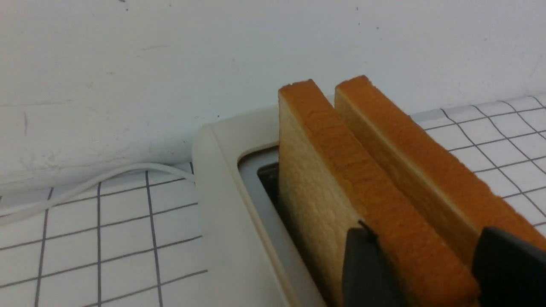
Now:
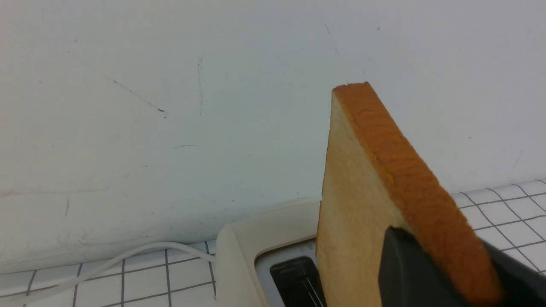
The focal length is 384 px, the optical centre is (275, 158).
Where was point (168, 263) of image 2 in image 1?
[149, 185]
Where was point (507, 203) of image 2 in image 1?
[521, 114]
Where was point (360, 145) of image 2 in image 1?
moved
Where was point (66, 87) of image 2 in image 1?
out of view
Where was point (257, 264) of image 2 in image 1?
[241, 166]
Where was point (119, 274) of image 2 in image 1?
[95, 198]
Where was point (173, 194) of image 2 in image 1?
[148, 107]
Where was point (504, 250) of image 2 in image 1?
[515, 163]
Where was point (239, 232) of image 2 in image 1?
[219, 131]
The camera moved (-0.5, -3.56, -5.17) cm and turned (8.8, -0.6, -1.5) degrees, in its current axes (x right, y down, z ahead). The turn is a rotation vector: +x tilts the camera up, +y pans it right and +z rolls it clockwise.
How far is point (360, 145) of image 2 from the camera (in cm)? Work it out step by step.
In image 1: it moved, so can't triangulate
Depth by eye ≈ 13.9 cm
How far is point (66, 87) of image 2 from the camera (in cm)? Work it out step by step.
In image 1: out of view, so can't triangulate
Depth by eye ≈ 34.2 cm
